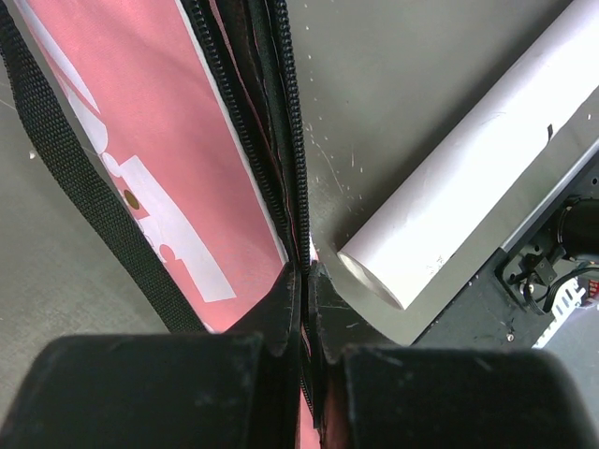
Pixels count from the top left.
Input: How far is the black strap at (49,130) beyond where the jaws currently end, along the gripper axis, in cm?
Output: 10
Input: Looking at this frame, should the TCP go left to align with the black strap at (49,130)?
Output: yep
